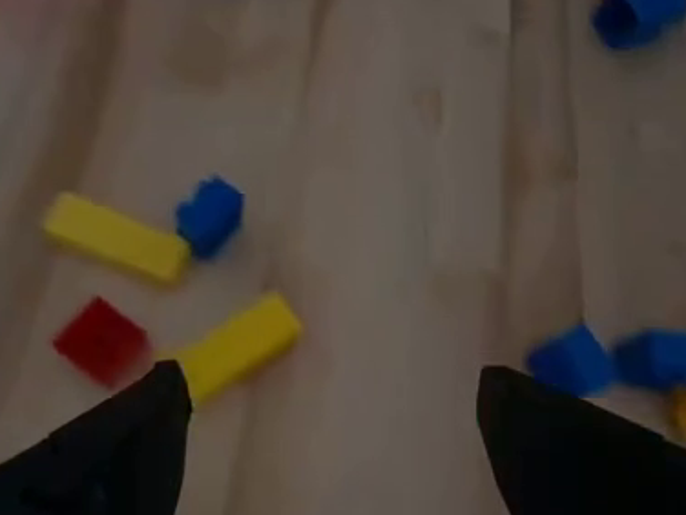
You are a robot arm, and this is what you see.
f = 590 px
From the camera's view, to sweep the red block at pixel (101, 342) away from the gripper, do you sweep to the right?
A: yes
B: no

B

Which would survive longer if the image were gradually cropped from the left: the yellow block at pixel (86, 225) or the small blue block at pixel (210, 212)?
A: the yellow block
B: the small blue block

B

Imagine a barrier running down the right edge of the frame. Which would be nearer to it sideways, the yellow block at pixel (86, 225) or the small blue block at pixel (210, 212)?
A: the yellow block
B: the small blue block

B

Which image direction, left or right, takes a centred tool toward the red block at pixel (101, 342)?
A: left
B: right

A

